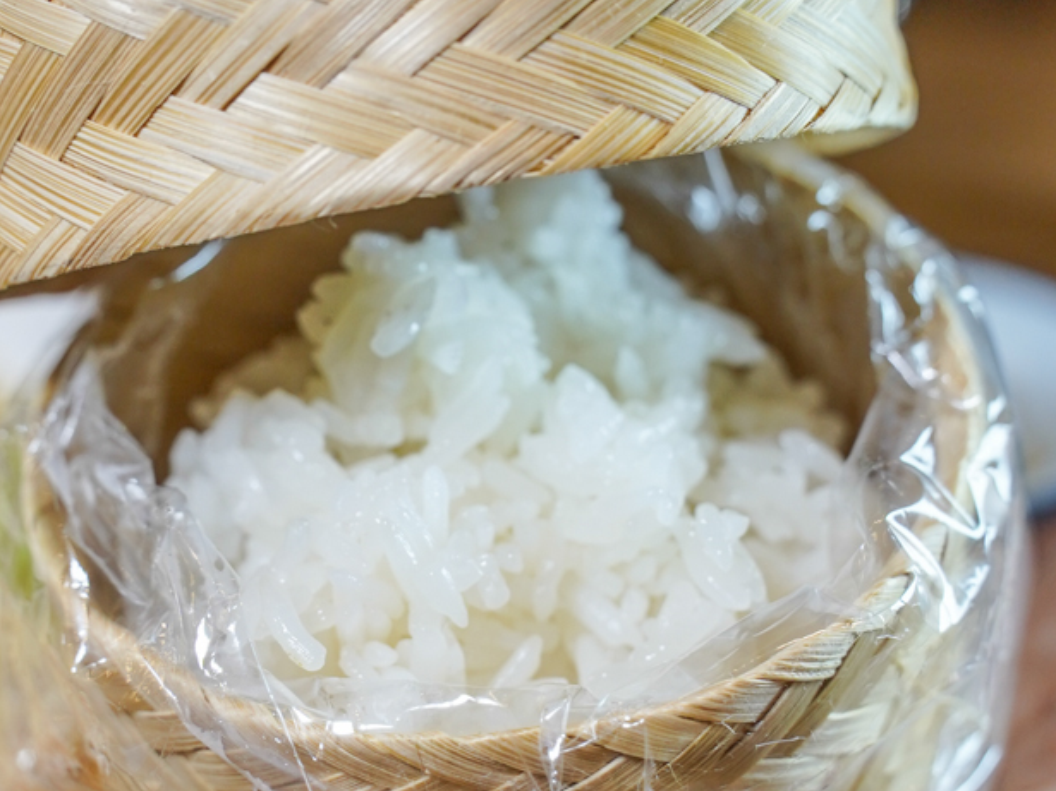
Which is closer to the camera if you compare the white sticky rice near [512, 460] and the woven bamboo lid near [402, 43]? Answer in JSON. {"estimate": "woven bamboo lid"}
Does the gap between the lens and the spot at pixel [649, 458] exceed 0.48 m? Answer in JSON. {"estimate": false}
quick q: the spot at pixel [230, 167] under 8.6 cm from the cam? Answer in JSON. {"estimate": false}
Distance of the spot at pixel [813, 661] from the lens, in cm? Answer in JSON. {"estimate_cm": 17.8}
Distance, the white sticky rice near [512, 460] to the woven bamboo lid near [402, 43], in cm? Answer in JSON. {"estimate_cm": 5.9}
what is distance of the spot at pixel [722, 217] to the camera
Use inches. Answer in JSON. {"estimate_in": 10.3}
